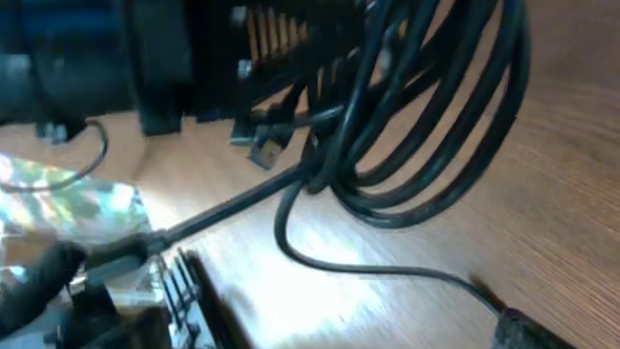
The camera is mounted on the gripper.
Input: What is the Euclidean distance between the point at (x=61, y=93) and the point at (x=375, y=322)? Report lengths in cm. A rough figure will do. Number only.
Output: 26
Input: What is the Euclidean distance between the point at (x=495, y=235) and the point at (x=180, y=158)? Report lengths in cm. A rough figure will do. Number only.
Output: 56
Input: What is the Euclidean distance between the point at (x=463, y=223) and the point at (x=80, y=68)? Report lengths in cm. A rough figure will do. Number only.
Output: 24
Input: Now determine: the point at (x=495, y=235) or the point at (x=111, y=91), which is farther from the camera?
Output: point at (x=495, y=235)
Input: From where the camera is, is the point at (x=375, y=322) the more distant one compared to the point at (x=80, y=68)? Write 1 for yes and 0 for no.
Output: 1
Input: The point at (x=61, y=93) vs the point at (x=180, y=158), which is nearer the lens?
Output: point at (x=61, y=93)
